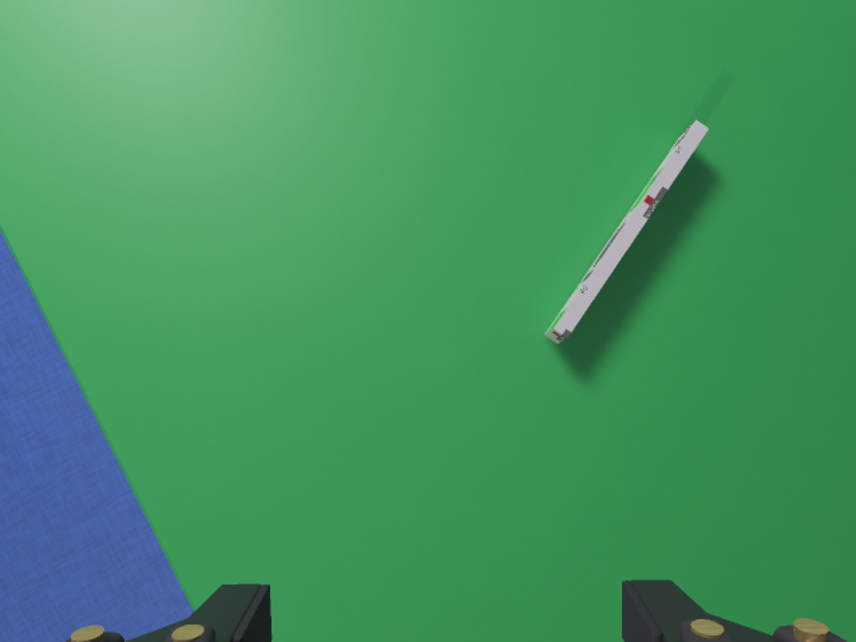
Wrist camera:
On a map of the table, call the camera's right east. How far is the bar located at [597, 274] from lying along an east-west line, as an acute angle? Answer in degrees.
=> 55
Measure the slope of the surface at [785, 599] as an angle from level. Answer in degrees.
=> 0
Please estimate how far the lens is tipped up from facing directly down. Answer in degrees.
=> 10
